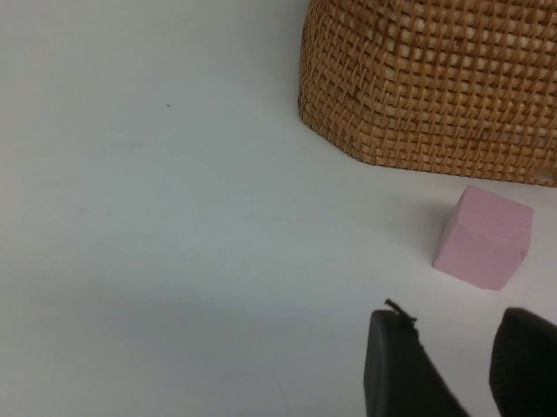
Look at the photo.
What's the depth to the spot at x=403, y=236?
Answer: around 29.0 cm
Tell me how far into the scene the spot at x=61, y=160 sits, measured from the camera.
Answer: around 28.5 cm
Which one is closer up, the spot at x=309, y=172 or the spot at x=281, y=362?
Answer: the spot at x=281, y=362
depth from camera for the spot at x=465, y=163
Answer: around 33.0 cm
Which object, the spot at x=449, y=105 or the spot at x=257, y=53, has more distance to the camera?
Answer: the spot at x=257, y=53
how far apart the spot at x=465, y=163 and the spot at x=403, y=236
Answer: around 7.4 cm
